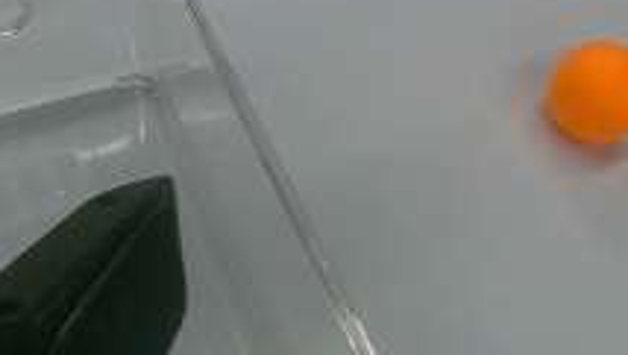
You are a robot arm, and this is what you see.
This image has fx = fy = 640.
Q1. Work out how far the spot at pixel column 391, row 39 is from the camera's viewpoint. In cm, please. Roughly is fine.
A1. 27 cm

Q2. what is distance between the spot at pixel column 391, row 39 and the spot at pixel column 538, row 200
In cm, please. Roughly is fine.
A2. 9 cm

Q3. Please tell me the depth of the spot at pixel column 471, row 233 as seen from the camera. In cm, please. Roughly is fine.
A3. 23 cm

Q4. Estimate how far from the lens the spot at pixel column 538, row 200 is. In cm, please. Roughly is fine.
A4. 24 cm

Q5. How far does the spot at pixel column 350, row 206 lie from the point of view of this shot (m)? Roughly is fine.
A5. 0.23 m

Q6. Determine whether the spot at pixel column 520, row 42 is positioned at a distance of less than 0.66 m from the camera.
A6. yep

